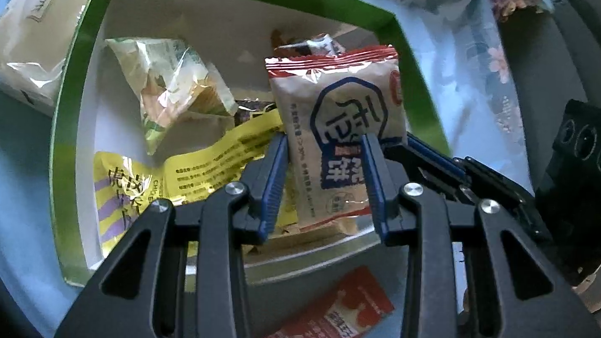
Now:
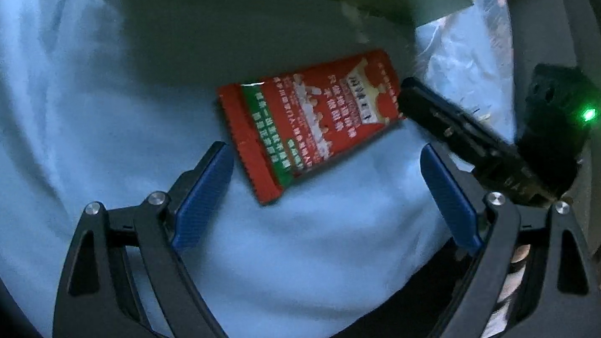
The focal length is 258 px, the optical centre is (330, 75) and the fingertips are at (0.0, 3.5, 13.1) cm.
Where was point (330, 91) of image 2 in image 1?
[311, 332]
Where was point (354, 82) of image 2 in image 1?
[332, 316]
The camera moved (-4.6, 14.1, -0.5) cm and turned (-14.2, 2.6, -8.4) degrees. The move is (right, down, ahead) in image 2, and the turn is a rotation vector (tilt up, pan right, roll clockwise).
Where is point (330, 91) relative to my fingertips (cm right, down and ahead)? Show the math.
Same point in image 1: (311, 332)
Lens distortion: too large to triangulate
Estimated depth ≈ 16.3 cm
Right of the camera = (x - centre x) × depth / focal length = (330 - 330) × 16.3 / 258 = 0.0 cm
Down from the camera = (y - centre y) × depth / focal length = (91 - 75) × 16.3 / 258 = 1.0 cm
Offset = (right, down, depth) - fingertips = (0.0, 1.0, 16.3) - (0.0, 3.5, 13.1) = (0.0, -2.5, 3.2) cm
Between the fingers? no
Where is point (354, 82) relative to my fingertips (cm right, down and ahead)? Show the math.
Same point in image 1: (332, 316)
Lens distortion: too large to triangulate
Estimated depth ≈ 17.9 cm
Right of the camera = (x - centre x) × depth / focal length = (354 - 330) × 17.9 / 258 = 1.7 cm
Down from the camera = (y - centre y) × depth / focal length = (82 - 75) × 17.9 / 258 = 0.5 cm
Offset = (right, down, depth) - fingertips = (1.7, 0.5, 17.9) - (0.0, 3.5, 13.1) = (1.7, -3.0, 4.8) cm
Between the fingers? no
